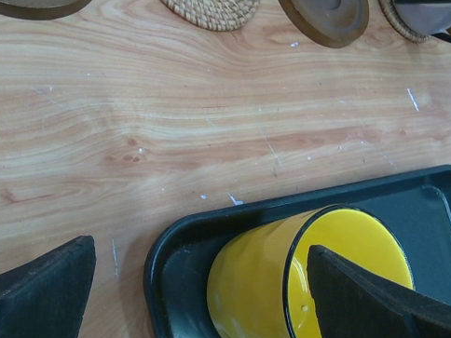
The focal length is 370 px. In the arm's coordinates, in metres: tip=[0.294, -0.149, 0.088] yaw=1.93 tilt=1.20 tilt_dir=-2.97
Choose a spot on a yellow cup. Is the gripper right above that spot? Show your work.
Yellow cup: pixel (261, 303)
Spot straight below the gripper: (154, 263)
Gap right in the picture: about 0.039 m
Gap up in the picture: about -0.020 m
Picture right, in the arm's axes = (cos(yaw), sin(yaw)) = (cos(1.93), sin(1.93)) = (-0.352, 0.936)
Picture up, in the arm's axes = (-sin(yaw), cos(yaw)) = (-0.936, -0.352)
Move = gap right * picture right + gap up * picture up = 0.039 * (-0.352, 0.936) + (-0.020) * (-0.936, -0.352) = (0.005, 0.044) m
New position = tip + move = (0.294, -0.149) + (0.005, 0.044) = (0.299, -0.105) m
Length of the move = sqrt(0.005^2 + 0.044^2) = 0.044 m
Lined up (within 0.02 m)? 0.044 >= 0.02, so no
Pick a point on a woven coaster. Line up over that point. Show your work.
Woven coaster: pixel (217, 4)
Spot straight below the gripper: (154, 263)
Gap right in the picture: about 0.039 m
Gap up in the picture: about 0.200 m
Picture right, in the arm's axes = (cos(yaw), sin(yaw)) = (cos(1.93), sin(1.93)) = (-0.352, 0.936)
Picture up, in the arm's axes = (-sin(yaw), cos(yaw)) = (-0.936, -0.352)
Move = gap right * picture right + gap up * picture up = 0.039 * (-0.352, 0.936) + 0.200 * (-0.936, -0.352) = (-0.201, -0.034) m
New position = tip + move = (0.294, -0.149) + (-0.201, -0.034) = (0.093, -0.183) m
Length of the move = sqrt((-0.201)^2 + (-0.034)^2) = 0.204 m
Already lined up (within 0.02 m)? 0.204 >= 0.02, so no
